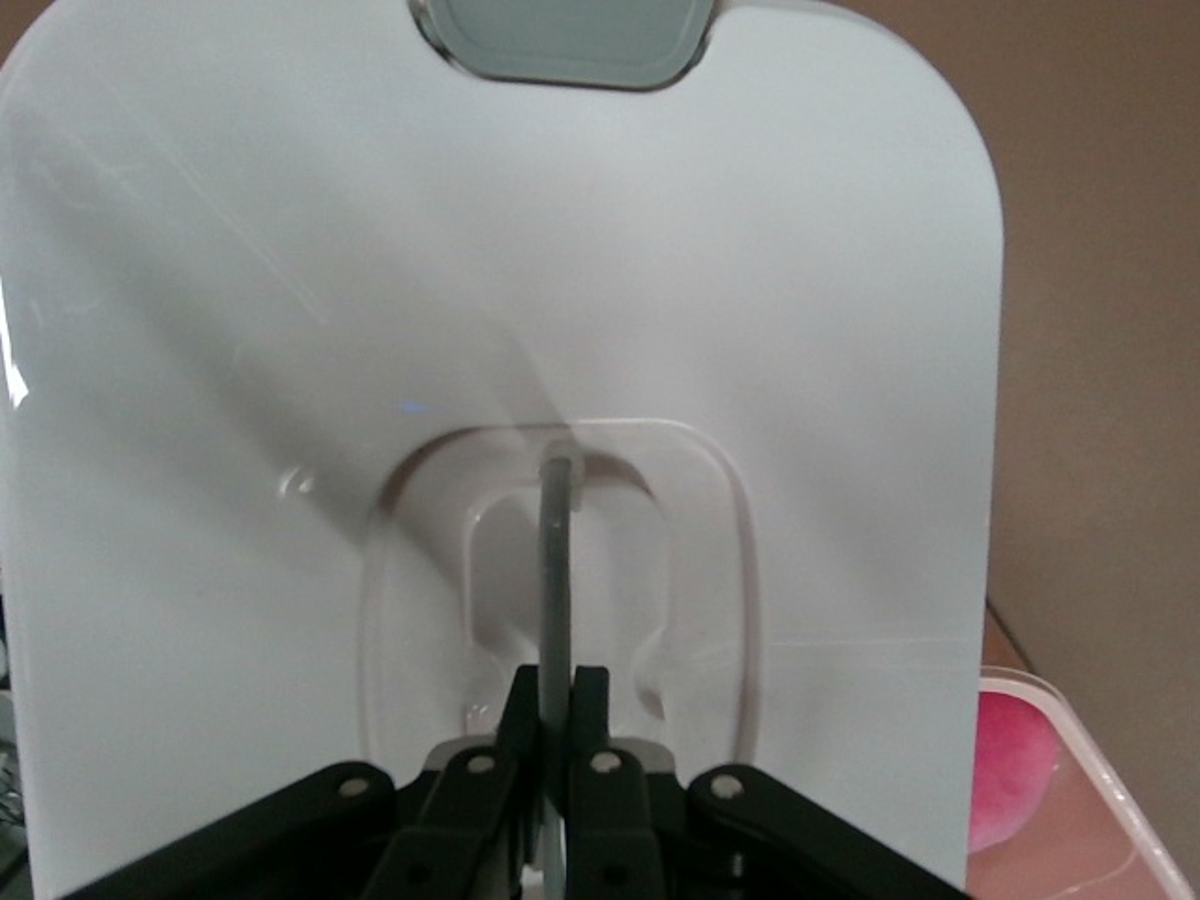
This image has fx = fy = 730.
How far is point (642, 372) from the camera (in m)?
0.17
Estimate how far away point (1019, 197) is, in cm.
41.2
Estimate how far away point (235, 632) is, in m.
0.17
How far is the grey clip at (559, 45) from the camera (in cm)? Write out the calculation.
Actual size ≈ 5.9 cm
Opposite edges: (432, 45), (704, 45)
Size in the image = 704 - 432 = 272 px
Depth = focal length · actual size / size in the image = 730 · 5.9 / 272 = 15.8 cm
